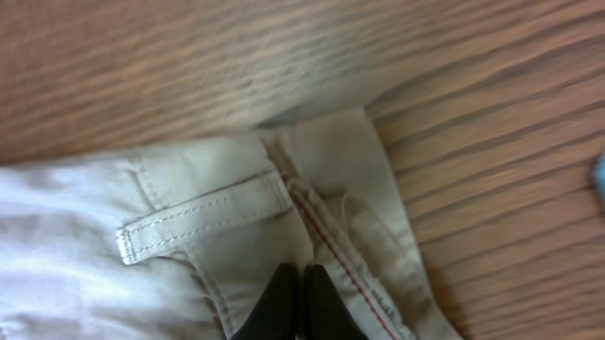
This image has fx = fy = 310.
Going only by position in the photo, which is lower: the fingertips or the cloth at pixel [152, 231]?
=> the fingertips
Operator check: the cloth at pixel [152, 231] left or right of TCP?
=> left
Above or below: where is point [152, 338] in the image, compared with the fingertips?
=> below
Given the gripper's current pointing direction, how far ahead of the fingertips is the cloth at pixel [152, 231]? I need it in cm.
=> 3
